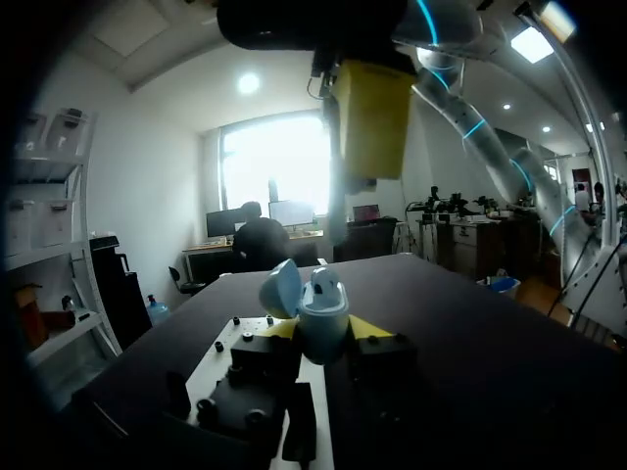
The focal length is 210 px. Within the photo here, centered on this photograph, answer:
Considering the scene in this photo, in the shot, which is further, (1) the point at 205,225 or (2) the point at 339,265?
(1) the point at 205,225

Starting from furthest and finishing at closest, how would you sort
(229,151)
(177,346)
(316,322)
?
(229,151) → (177,346) → (316,322)

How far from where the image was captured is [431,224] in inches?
78.58

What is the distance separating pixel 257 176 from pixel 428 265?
2.682m

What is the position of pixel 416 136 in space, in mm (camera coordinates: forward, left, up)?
(2525, -1381, 1513)

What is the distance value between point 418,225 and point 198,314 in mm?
2625

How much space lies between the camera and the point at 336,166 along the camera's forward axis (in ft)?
0.217

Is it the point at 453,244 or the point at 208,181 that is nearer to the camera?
the point at 453,244

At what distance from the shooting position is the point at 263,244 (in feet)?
5.322

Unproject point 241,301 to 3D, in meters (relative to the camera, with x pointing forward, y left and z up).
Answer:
(0.429, 0.184, -0.139)

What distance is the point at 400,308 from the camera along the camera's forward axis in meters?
0.317

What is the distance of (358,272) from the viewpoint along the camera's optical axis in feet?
1.832

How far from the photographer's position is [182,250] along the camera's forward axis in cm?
209.5

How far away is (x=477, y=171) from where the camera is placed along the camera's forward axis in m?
2.201

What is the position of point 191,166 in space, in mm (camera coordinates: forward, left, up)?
(2329, 1829, 1017)

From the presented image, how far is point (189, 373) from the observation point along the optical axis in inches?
6.97

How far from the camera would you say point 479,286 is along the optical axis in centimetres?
32.1

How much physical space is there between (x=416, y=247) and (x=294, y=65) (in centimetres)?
266.3

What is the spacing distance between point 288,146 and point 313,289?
2927 mm

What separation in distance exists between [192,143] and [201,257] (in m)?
1.649

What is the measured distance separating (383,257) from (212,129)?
3167 mm

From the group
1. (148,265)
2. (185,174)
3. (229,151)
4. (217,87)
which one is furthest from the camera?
(229,151)
